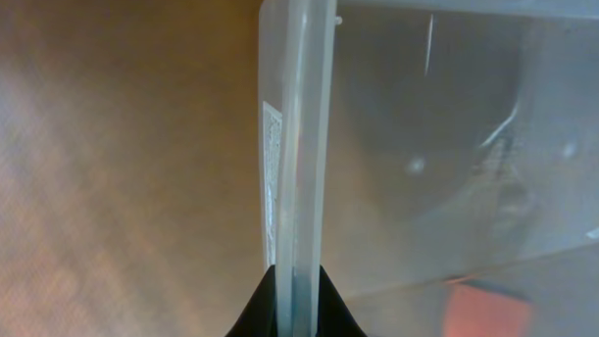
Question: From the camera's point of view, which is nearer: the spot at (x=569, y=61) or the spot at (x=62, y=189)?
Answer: the spot at (x=62, y=189)

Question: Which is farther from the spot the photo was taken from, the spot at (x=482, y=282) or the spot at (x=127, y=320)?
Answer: the spot at (x=482, y=282)

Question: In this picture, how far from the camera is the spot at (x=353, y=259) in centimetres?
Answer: ~26.8 cm

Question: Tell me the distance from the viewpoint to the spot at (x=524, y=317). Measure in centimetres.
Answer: ~31.6 cm

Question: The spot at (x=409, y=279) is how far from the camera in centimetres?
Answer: ~28.2 cm

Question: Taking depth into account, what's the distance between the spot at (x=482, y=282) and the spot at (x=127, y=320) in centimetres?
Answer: ~30.9 cm

